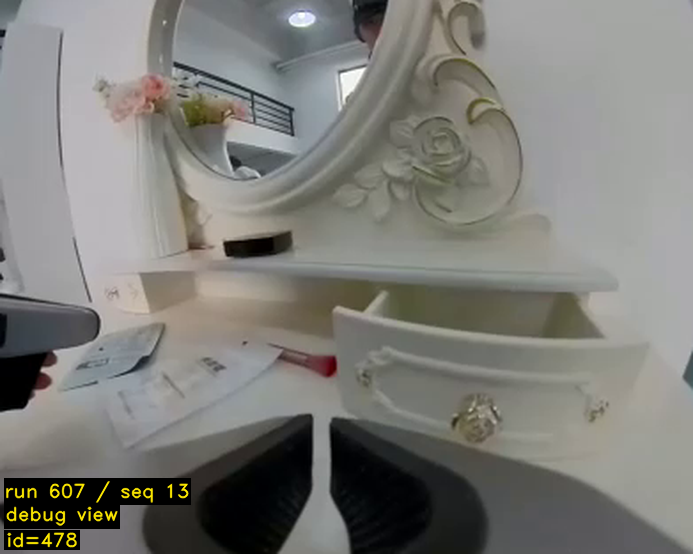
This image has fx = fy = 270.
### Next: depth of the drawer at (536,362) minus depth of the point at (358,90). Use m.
-0.162 m

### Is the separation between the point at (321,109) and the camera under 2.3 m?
no

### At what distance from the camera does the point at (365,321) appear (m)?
0.146 m

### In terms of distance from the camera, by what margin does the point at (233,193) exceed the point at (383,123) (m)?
0.092 m

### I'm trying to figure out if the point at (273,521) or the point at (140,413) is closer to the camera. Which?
the point at (273,521)

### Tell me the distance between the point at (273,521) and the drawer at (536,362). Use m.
0.124 m

